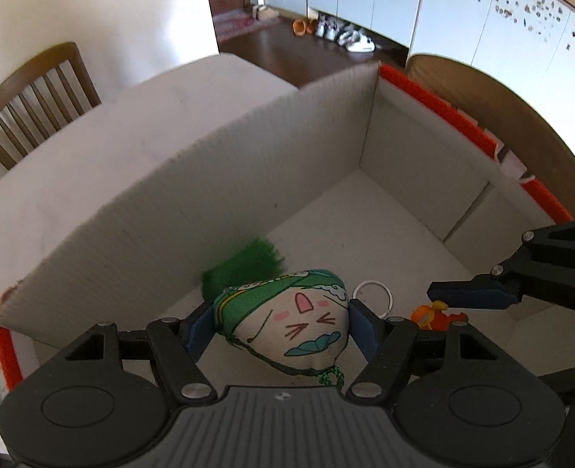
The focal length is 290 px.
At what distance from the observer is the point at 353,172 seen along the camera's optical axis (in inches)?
9.60

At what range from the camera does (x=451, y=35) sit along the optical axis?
1146 mm

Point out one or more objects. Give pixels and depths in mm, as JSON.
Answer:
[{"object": "stuffed pouch", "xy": [285, 326], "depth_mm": 118}, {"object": "grey cardboard box", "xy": [402, 159], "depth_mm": 194}, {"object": "white table", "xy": [130, 132], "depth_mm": 295}, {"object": "toy", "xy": [438, 316], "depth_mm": 138}]

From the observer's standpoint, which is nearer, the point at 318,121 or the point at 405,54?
the point at 318,121

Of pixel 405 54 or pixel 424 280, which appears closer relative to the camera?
pixel 424 280

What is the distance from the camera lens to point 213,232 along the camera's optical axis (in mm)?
183

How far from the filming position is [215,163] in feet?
0.48

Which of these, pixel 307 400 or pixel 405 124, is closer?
pixel 307 400

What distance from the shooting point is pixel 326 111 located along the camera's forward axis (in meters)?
0.17

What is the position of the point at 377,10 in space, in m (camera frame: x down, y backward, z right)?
(-1.442, -1.407, 0.588)

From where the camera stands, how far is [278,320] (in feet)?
0.39

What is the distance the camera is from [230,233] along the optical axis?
0.19 m

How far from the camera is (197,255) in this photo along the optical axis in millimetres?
186

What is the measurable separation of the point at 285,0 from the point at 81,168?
2563 millimetres

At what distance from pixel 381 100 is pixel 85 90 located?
38.42 inches

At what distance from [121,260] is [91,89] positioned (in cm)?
93.4

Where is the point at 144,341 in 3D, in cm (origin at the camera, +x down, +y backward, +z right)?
(3.8, -8.9, -5.0)

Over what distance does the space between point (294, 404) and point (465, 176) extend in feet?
0.53
